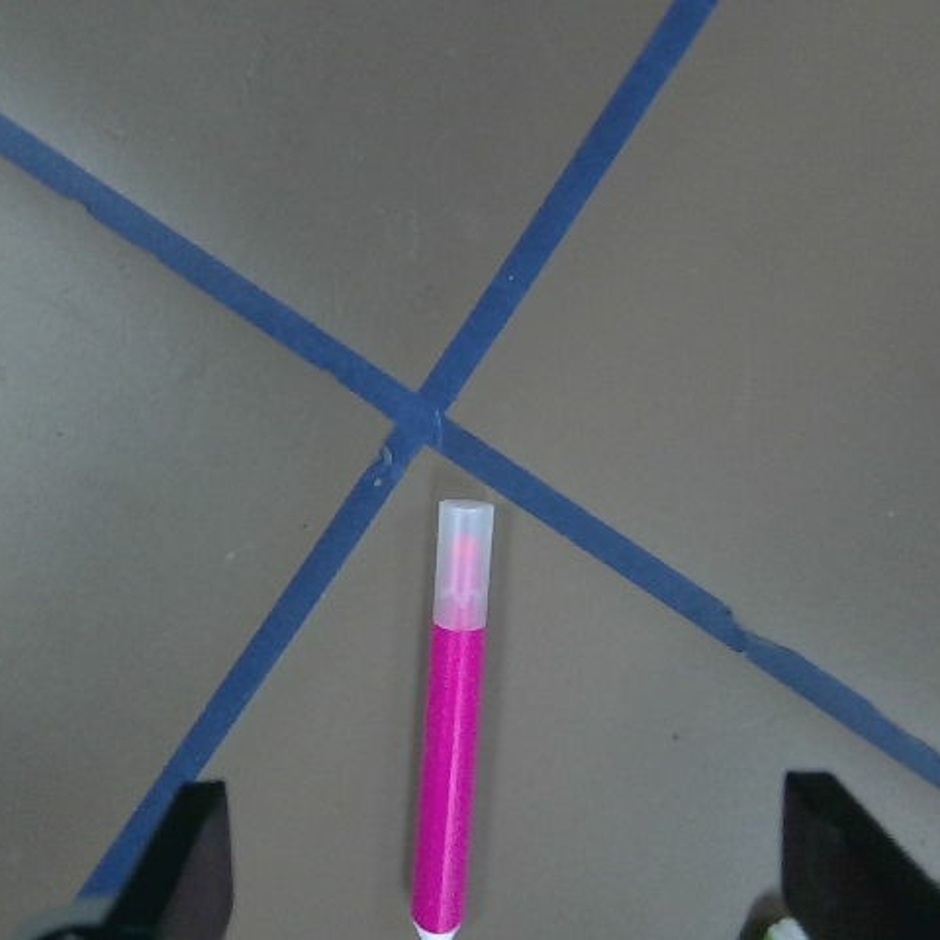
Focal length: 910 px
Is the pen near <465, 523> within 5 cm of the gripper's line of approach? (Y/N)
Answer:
Y
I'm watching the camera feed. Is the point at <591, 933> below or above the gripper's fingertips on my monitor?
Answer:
below
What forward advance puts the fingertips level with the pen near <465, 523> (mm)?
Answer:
94
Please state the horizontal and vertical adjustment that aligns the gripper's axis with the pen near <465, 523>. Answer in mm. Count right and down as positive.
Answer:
(-3, -33)
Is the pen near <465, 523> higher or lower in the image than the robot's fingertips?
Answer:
higher
